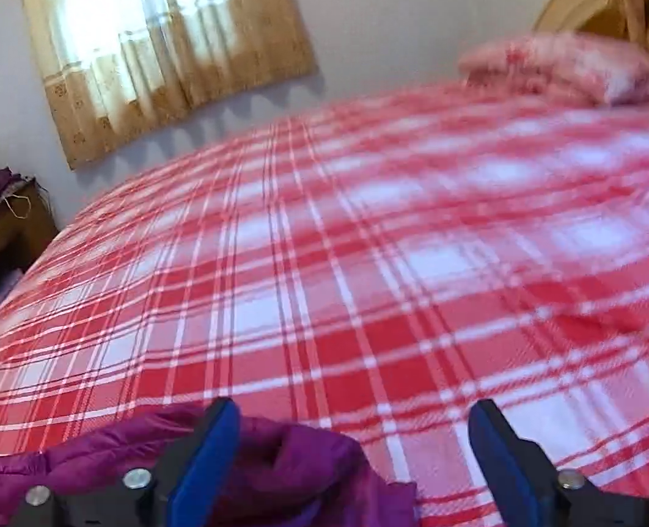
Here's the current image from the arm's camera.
By my estimate, point <317, 198> is 19.7 inches from the camera.
From the lens, point <277, 133> is about 38.7 inches away.
Point <486, 523> and point <82, 503> sit about 6.6 inches from each other.
Point <195, 37> is at a depth of 63.0 inches.
The actual distance between point <317, 198> and point <195, 37> is close to 66.4 inches.
Point <524, 30> lies at a distance from point <277, 133> of about 53.7 inches.
Between point <453, 350> and point <82, 503>, the nearer to the camera turns out to be point <82, 503>.
